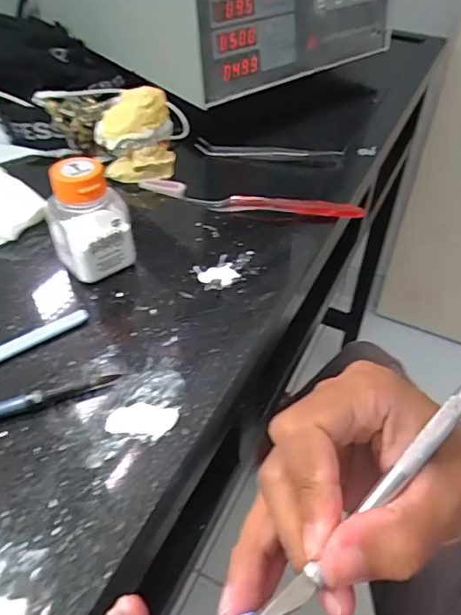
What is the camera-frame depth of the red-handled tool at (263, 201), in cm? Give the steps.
Opposite edges: (138, 186), (363, 217)
True span across the line of sight ≈ 19.4 cm
Span in the image = √((363 - 138)² + (217 - 186)²) = 227 px
Focal length ≈ 490 px
Depth = focal length · true span / span in the image = 490 · 19.4 / 227 = 41.9 cm
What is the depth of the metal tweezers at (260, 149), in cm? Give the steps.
Opposite edges: (194, 142), (344, 156)
True span across the line of sight ≈ 15.2 cm
Span in the image = √((344 - 194)² + (156 - 142)²) = 151 px
Depth = focal length · true span / span in the image = 490 · 15.2 / 151 = 49.3 cm
